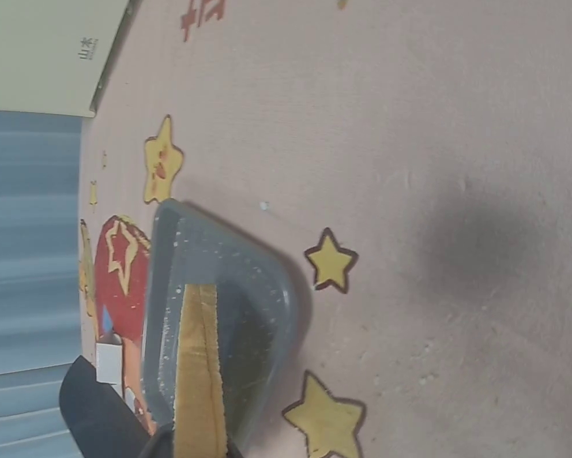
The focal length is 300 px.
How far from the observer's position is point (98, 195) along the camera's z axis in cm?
29.2

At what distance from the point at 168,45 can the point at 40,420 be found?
1.45m

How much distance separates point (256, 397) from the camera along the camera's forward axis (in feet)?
0.37

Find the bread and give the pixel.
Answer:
(197, 375)

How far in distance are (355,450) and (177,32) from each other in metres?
0.23

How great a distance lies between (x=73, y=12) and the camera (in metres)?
0.18

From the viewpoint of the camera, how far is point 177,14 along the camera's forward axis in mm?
161

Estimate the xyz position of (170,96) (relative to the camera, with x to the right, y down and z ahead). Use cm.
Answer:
(-6.6, -8.3, 16.8)

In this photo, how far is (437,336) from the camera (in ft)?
0.25

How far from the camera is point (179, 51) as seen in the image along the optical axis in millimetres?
160

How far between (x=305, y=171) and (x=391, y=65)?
42 millimetres

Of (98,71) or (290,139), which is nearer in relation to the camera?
(290,139)

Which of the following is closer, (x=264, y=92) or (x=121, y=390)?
(x=264, y=92)

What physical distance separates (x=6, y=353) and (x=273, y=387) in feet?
3.74

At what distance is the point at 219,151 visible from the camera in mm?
136

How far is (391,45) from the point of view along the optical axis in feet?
0.27

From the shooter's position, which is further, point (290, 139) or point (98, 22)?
point (98, 22)

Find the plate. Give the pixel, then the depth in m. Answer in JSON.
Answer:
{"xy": [256, 295], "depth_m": 0.116}

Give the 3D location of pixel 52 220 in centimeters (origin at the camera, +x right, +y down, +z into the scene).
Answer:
(-68.5, -4.7, 71.8)
